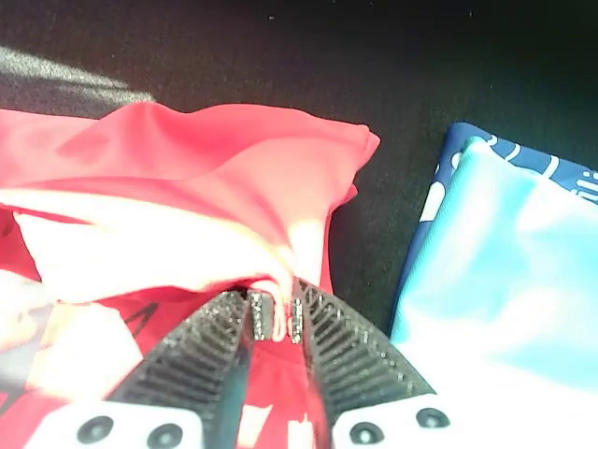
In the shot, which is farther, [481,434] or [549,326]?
[549,326]

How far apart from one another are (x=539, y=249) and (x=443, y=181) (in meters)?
0.06

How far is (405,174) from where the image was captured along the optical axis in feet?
0.83

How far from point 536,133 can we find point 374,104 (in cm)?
10.5

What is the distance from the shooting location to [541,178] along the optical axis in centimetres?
23.3

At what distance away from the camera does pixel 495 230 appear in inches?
8.79

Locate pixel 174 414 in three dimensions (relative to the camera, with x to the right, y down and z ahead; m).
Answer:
(-0.021, 0.034, 0.075)

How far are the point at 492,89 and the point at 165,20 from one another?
0.662 ft

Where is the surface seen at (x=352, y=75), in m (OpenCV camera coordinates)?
(0.034, -0.086, 0.255)

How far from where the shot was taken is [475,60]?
10.58 inches

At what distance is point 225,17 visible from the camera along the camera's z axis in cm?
24.8

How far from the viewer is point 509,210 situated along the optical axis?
0.740ft

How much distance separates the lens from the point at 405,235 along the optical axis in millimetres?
249

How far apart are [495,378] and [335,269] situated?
0.10 meters

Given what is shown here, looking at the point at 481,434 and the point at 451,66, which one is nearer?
the point at 481,434

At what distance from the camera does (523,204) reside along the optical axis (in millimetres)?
227

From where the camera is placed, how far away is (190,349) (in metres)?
0.10

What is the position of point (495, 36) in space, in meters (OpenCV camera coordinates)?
(0.128, -0.117, 0.272)

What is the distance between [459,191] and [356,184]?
57mm

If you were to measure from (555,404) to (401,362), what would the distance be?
0.17 meters

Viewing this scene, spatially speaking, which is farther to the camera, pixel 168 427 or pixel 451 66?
pixel 451 66
